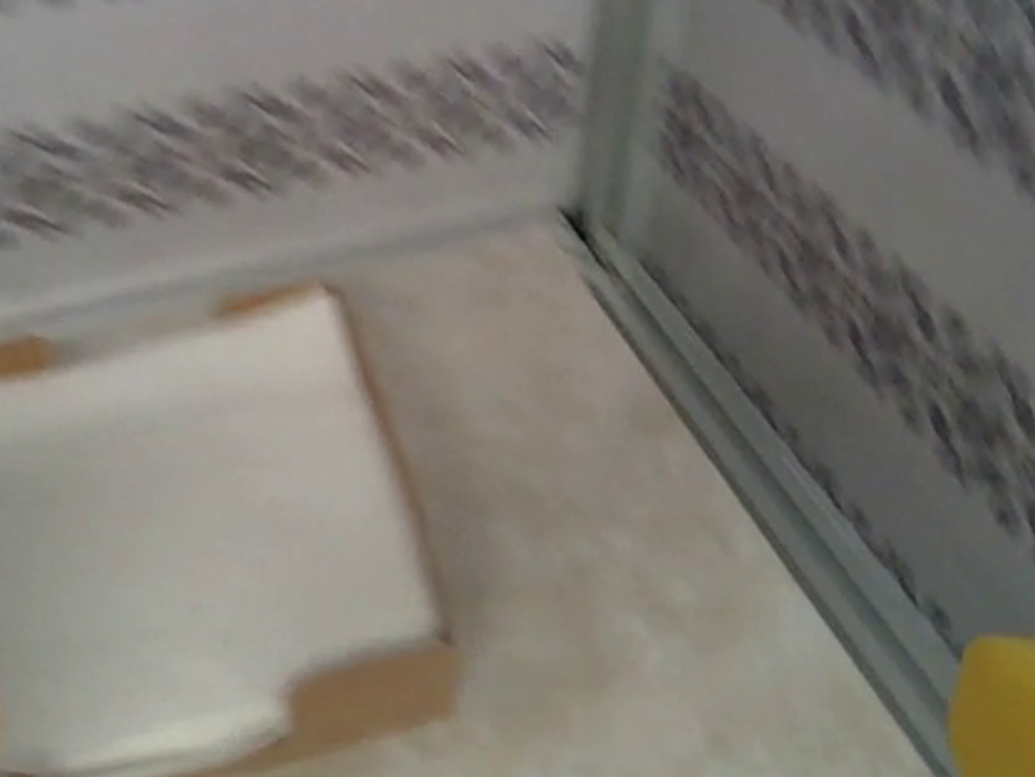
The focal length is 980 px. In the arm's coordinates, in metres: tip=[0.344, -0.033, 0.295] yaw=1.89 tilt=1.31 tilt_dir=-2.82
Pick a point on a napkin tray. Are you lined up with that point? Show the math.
Napkin tray: at (145, 534)
Going straight down, the gripper lands: below the picture
Offset right in the picture ~ -0.131 m
Offset up in the picture ~ 0.195 m
Picture right, in the arm's axes = (cos(yaw), sin(yaw)) = (cos(1.89), sin(1.89)) = (-0.314, 0.949)
Picture up, in the arm's axes = (-sin(yaw), cos(yaw)) = (-0.949, -0.314)
Move = offset right * picture right + offset up * picture up = -0.131 * (-0.314, 0.949) + 0.195 * (-0.949, -0.314) = (-0.144, -0.186) m
Goal = tip + move = (0.344, -0.033) + (-0.144, -0.186) = (0.200, -0.219) m
Length of the move = sqrt((-0.144)**2 + (-0.186)**2) = 0.235 m
Lined up (within 0.02 m)? 0.235 >= 0.02, so no
